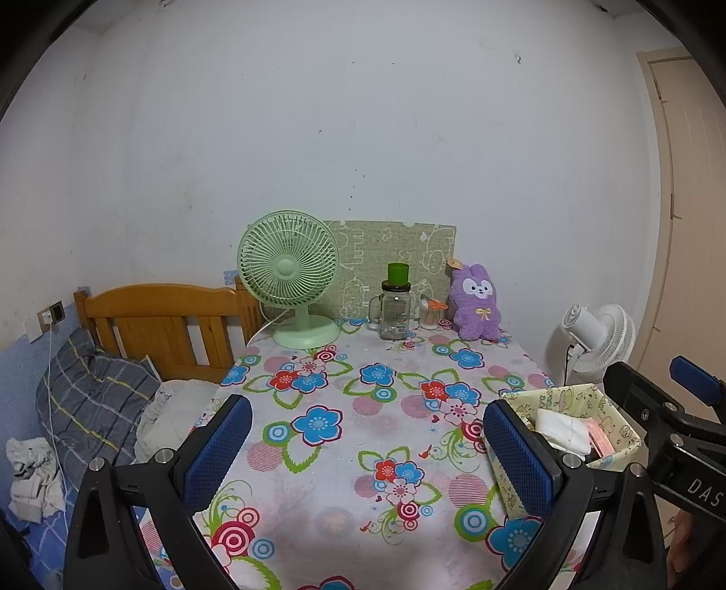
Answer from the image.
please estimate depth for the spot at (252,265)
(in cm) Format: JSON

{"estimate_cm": 54.4}

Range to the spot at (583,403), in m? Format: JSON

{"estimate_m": 0.345}

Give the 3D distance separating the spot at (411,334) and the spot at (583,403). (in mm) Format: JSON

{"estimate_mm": 472}

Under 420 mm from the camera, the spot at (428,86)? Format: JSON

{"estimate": false}

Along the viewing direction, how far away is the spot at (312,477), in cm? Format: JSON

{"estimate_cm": 33.0}

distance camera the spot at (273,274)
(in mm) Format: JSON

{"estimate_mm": 540}

